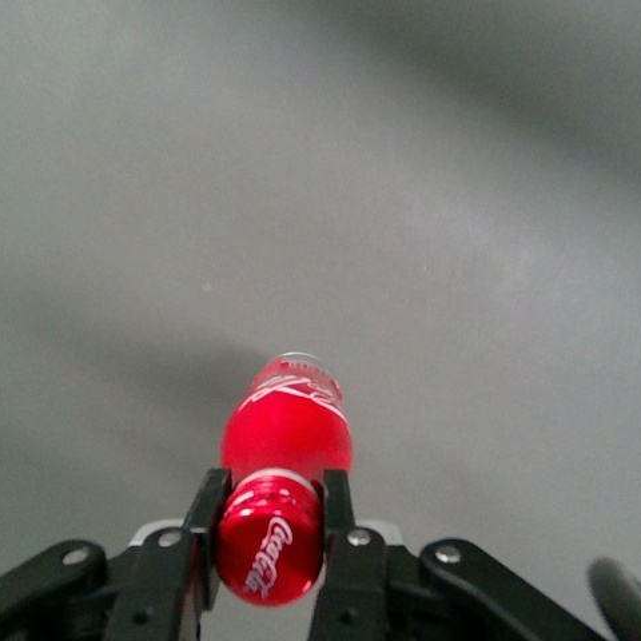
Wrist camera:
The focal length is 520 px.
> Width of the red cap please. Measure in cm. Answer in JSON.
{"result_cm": 2.2}
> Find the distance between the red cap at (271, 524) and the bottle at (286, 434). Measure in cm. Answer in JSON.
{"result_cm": 4.0}
